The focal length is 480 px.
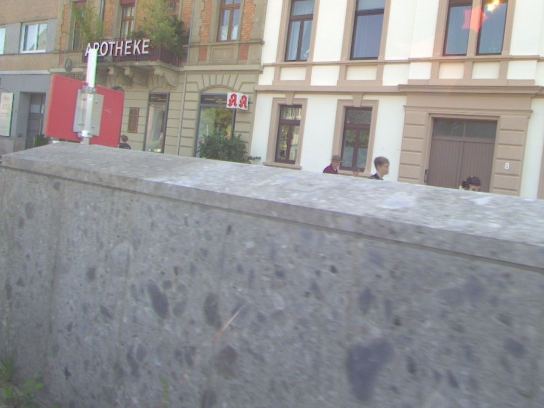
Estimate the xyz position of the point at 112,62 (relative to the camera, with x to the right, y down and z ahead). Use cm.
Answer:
(-622, -539, 1967)

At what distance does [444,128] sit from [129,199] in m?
13.2

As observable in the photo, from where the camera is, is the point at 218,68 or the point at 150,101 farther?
the point at 150,101

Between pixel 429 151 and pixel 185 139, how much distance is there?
31.3 feet

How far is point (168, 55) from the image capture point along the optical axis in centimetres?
1840

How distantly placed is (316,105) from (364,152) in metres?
2.22

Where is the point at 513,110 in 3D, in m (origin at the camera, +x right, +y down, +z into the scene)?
(6.03, -2.25, 11.17)

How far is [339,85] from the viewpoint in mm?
14446

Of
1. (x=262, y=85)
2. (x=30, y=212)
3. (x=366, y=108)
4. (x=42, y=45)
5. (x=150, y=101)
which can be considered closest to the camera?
(x=30, y=212)

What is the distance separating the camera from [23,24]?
87.7 feet

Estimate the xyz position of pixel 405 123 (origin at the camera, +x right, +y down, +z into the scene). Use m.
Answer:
(3.75, -2.19, 12.93)

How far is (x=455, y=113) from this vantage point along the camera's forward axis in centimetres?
1211

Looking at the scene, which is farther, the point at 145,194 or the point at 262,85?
the point at 262,85

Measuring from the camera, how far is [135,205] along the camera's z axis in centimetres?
234

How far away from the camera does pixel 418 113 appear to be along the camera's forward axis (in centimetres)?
1268

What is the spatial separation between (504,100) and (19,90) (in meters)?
24.4

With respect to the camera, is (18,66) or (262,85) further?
(18,66)

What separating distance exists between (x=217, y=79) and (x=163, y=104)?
3.00 m

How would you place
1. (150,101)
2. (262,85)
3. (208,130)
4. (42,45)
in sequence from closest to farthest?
(262,85)
(208,130)
(150,101)
(42,45)

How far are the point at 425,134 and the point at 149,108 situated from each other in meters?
11.9

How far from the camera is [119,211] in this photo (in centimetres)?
240

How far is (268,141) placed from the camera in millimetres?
16244

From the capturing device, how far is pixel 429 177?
12886 millimetres
